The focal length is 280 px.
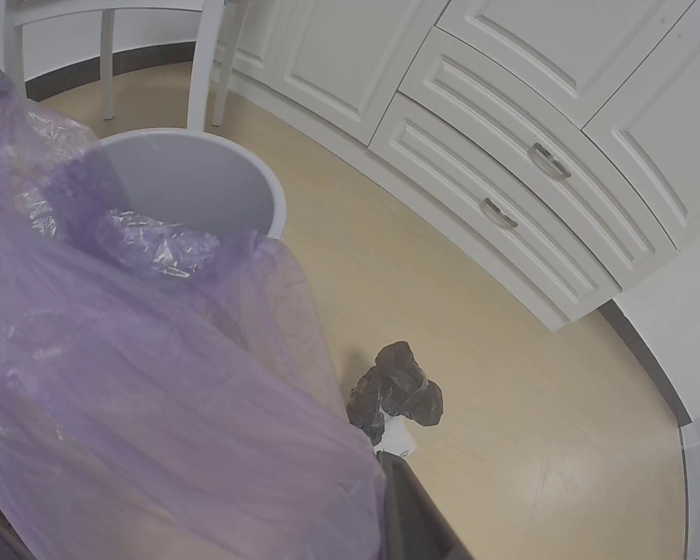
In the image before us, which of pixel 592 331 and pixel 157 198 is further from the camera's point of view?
pixel 592 331

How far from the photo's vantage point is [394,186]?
792 millimetres

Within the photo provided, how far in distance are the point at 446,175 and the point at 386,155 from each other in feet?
0.585

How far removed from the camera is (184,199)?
0.288 meters

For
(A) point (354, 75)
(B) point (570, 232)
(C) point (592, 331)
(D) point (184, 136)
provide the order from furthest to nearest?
(C) point (592, 331), (A) point (354, 75), (B) point (570, 232), (D) point (184, 136)

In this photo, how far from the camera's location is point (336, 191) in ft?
2.351

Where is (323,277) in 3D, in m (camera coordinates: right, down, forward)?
(-0.051, -0.006, 0.525)

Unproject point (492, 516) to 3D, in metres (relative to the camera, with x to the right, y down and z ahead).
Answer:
(0.246, 0.408, 0.336)

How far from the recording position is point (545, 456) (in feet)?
1.465

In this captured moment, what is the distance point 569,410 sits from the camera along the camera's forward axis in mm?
563

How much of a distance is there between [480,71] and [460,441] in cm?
76.1

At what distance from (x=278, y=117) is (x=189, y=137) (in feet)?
2.389

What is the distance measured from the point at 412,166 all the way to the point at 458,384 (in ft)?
1.856

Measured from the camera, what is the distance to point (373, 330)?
0.492 metres

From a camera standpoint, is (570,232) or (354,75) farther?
(354,75)

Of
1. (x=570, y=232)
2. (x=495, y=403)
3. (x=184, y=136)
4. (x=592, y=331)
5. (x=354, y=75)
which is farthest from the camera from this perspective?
(x=592, y=331)

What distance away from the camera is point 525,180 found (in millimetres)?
568

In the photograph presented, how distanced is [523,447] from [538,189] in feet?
1.925

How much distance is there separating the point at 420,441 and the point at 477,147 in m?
0.649

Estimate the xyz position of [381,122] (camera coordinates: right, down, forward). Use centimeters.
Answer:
(7.9, -42.7, 69.6)

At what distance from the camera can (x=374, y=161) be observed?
781 millimetres

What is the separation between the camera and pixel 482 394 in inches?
19.29

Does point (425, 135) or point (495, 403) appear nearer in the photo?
point (495, 403)
